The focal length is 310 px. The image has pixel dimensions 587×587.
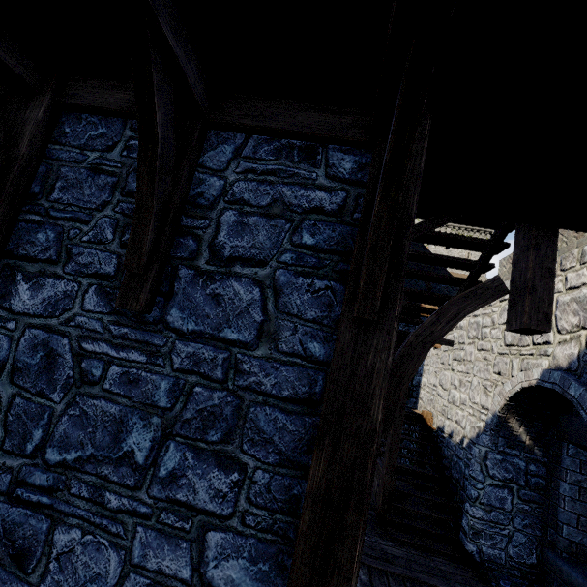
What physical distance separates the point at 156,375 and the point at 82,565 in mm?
1171

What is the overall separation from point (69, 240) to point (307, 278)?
6.02ft

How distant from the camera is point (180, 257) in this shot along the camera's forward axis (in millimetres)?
2232

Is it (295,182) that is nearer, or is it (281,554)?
(281,554)

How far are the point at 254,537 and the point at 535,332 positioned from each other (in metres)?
3.12

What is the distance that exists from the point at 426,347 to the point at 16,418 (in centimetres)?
339

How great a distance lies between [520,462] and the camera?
20.4 ft

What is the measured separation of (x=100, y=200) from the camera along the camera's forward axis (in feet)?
7.91

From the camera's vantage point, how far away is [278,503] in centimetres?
181

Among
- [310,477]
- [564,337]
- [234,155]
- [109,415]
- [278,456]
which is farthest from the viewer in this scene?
[564,337]

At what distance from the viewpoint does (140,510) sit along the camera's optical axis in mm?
1890

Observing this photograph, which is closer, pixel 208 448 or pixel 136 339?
pixel 208 448

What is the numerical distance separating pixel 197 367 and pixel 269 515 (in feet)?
3.22

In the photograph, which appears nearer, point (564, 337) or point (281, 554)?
point (281, 554)

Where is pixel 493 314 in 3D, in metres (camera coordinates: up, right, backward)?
(-0.52, 4.88, -7.49)

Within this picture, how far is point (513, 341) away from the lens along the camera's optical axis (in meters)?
6.41

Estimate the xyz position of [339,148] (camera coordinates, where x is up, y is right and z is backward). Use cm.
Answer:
(106, 34, -228)

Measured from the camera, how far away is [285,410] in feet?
6.31

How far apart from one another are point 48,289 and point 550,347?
6.99 metres

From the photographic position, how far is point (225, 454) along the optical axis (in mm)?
1905

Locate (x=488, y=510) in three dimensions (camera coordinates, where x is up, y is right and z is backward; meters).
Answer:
(-4.34, 3.92, -6.10)

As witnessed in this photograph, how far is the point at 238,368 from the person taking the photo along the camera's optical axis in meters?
2.01

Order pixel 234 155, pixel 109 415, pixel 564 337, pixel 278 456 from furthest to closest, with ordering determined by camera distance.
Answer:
pixel 564 337 > pixel 234 155 > pixel 109 415 > pixel 278 456
